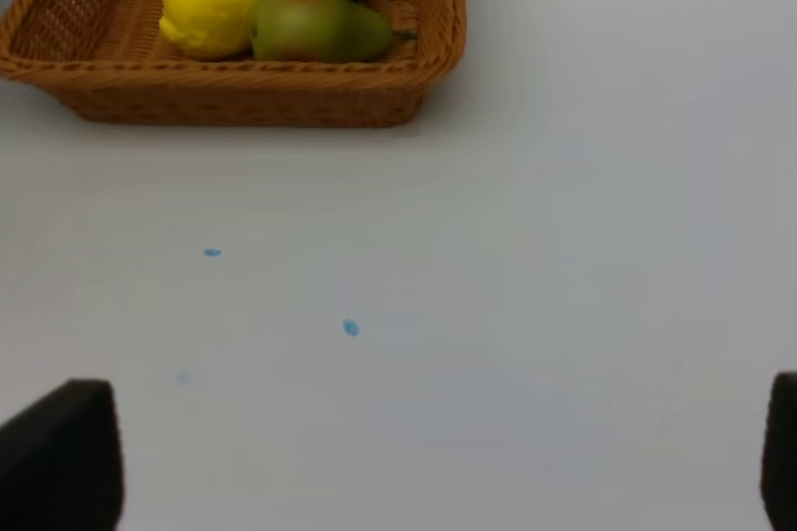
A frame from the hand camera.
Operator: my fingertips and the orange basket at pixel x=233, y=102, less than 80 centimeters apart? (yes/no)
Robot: yes
